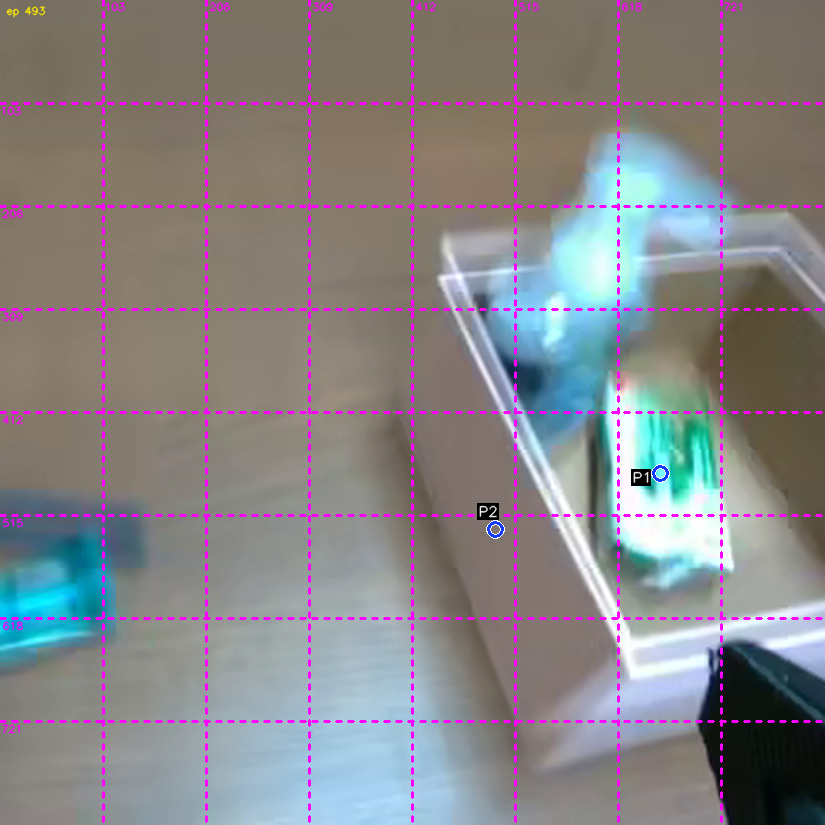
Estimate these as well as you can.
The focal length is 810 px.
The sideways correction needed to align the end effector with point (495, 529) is 7.2 centimeters right.
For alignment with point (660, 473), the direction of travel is right.
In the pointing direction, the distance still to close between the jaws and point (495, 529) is 19.6 centimeters.
